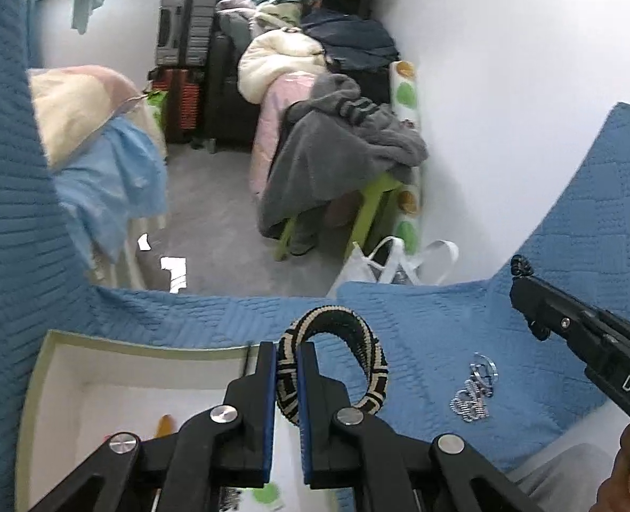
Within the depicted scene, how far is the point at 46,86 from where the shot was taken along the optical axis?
30.4 centimetres

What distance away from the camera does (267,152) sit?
1.160m

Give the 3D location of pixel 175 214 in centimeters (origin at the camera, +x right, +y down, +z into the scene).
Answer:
(-52.8, -16.1, 116.3)

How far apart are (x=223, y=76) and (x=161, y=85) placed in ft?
1.047

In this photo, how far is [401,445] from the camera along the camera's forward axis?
7.2 centimetres

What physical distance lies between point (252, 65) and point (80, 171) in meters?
0.991

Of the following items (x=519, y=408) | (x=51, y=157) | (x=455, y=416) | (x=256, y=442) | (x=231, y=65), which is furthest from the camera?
(x=231, y=65)

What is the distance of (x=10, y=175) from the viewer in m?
0.180

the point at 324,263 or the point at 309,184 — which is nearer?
the point at 309,184

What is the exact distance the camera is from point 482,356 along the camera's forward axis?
48.2 centimetres

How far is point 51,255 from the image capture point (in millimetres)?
253

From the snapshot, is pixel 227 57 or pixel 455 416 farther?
pixel 227 57

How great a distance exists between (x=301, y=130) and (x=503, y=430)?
838mm

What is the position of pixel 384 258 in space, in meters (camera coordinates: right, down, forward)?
(0.143, 0.005, 0.668)

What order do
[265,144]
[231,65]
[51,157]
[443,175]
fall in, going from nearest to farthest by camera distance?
[51,157]
[443,175]
[265,144]
[231,65]

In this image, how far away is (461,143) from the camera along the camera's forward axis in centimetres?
84.2

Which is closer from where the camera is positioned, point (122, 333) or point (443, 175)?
point (122, 333)

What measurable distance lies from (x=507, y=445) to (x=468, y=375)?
13.3 centimetres

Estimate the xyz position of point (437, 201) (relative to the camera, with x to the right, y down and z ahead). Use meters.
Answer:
(0.381, -0.169, 0.955)

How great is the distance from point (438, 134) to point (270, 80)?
2.048 feet

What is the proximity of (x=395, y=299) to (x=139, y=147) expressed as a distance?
1.772 feet

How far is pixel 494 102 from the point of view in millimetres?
703

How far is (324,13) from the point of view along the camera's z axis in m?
1.048
